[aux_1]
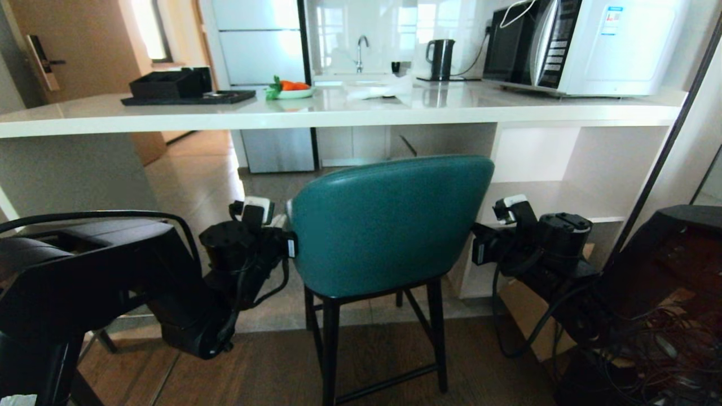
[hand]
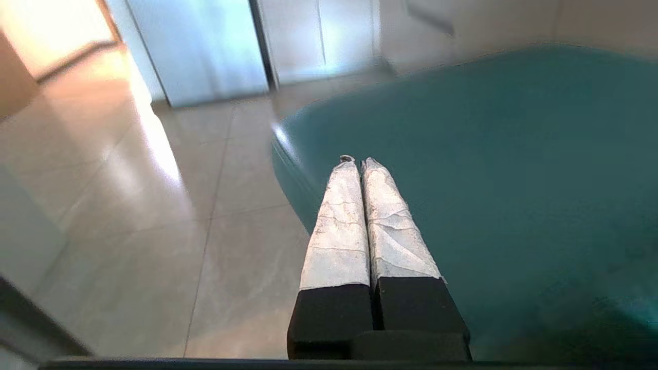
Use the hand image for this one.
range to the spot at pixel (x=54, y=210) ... 1.32 meters.
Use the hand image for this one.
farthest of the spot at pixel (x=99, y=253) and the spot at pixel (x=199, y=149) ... The spot at pixel (x=199, y=149).
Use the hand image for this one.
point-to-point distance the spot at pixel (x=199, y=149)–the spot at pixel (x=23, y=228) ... 0.73 meters.
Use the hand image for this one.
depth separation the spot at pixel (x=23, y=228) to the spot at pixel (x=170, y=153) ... 0.59 meters.
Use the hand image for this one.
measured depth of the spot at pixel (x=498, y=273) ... 0.17 meters.
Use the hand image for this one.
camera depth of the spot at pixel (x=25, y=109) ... 2.33 meters.
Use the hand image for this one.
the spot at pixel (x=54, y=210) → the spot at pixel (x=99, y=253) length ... 0.43 meters.
